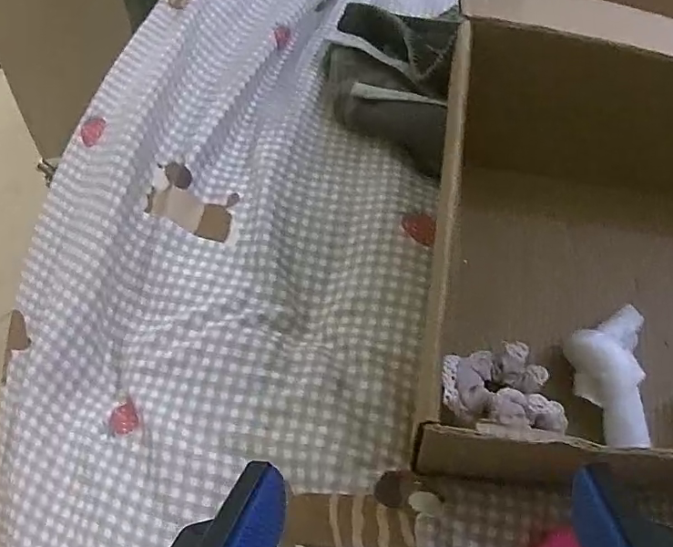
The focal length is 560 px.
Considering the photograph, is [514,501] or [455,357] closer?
[514,501]

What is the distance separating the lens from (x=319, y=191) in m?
0.344

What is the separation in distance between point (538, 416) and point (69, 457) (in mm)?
226

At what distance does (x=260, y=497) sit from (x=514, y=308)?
20.3 centimetres

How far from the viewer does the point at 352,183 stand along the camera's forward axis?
347mm

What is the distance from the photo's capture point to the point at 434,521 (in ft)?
0.695

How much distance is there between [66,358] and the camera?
27.8cm

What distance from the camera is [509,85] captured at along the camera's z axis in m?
0.257

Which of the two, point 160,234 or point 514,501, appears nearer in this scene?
point 514,501

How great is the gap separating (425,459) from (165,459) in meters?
0.123

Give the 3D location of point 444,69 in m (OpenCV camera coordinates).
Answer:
(0.069, -0.139, 0.359)

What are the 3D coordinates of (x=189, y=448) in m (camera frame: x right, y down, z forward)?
(-0.070, 0.079, 0.246)

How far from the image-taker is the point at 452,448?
0.171m

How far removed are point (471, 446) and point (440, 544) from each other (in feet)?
0.228

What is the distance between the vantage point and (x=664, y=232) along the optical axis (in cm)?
28.9

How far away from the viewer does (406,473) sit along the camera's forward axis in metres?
0.230

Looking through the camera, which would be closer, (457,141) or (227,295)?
(457,141)

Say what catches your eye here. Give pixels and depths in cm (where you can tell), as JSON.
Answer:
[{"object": "pale scrunchie", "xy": [498, 390]}, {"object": "grey-and-white checked quilt", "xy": [270, 267], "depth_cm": 30.8}]
